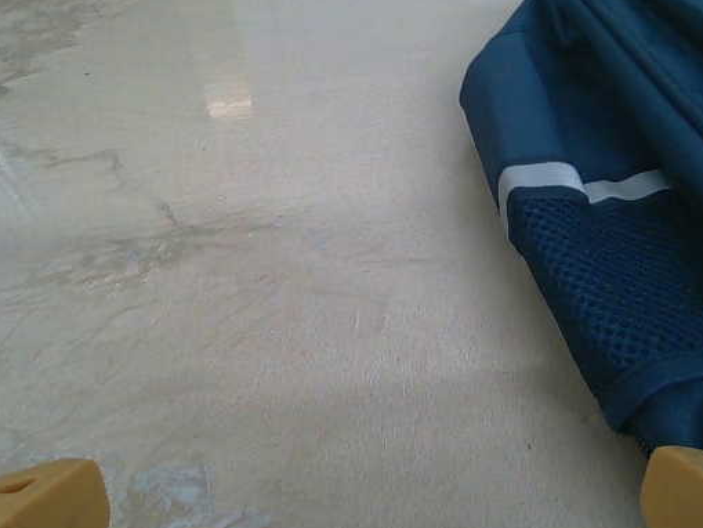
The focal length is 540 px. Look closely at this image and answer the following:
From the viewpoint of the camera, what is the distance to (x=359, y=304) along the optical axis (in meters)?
0.189

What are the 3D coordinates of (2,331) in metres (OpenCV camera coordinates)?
(-0.123, 0.024, 0.190)

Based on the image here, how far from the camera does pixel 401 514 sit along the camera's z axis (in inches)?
5.71

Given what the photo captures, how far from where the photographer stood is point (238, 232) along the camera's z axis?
0.214 meters

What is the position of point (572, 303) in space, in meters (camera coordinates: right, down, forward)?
(0.060, 0.011, 0.143)

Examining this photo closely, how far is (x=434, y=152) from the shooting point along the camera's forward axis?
0.784 feet

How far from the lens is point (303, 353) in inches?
7.02

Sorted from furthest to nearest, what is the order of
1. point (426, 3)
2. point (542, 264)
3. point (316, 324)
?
point (426, 3) → point (316, 324) → point (542, 264)

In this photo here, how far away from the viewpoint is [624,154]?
7.16 inches

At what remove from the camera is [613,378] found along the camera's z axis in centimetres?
13.4

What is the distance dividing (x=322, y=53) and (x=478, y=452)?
226 mm

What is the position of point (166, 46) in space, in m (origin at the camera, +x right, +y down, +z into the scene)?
(-0.104, -0.122, 0.307)

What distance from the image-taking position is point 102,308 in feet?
0.634

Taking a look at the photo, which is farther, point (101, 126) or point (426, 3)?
point (426, 3)

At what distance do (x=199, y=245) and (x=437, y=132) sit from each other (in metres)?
0.118

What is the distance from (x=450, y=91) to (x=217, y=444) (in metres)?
0.197

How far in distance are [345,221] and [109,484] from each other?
12.1 centimetres

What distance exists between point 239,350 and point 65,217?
0.338ft

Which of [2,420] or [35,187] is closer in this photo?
[2,420]

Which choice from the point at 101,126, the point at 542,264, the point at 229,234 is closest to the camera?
the point at 542,264

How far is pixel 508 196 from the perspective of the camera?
0.561 feet

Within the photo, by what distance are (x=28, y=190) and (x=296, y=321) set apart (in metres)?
0.141

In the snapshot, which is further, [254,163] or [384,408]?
[254,163]
